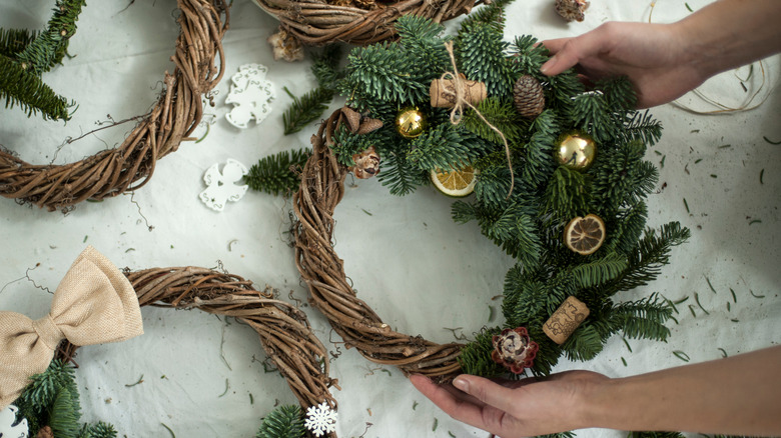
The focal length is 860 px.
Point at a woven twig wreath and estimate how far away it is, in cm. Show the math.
Position in the image: (335, 280)
Endpoints: (313, 136), (404, 372)
Size in pixels = sqrt((404 - 313)^2 + (372 - 136)^2) = 253 px
True size ≈ 20.8 cm
Distance = focal length * true size / size in pixels = 860 * 20.8 / 253 = 70.7 cm
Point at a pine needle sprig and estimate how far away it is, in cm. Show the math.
Position in the image: (277, 172)
Endpoints: (248, 185), (310, 154)
Size in pixels = sqrt((310 - 248)^2 + (185 - 154)^2) = 69 px
True size ≈ 6.1 cm
Distance = focal length * true size / size in pixels = 860 * 6.1 / 69 = 76.0 cm
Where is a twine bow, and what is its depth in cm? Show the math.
Position in the image: (464, 101)
Endpoints: (446, 43), (514, 185)
Size in pixels = sqrt((514 - 446)^2 + (185 - 43)^2) = 157 px
True size ≈ 12.0 cm
Distance = focal length * true size / size in pixels = 860 * 12.0 / 157 = 65.7 cm
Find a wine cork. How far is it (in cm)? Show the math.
Position in the image: (449, 92)
Endpoints: (430, 93), (487, 91)
Size in pixels = sqrt((487 - 430)^2 + (93 - 91)^2) = 57 px
True size ≈ 4.4 cm
Distance = focal length * true size / size in pixels = 860 * 4.4 / 57 = 66.4 cm
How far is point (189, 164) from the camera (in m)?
0.777
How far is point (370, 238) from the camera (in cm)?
77.3
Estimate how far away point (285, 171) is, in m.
0.756
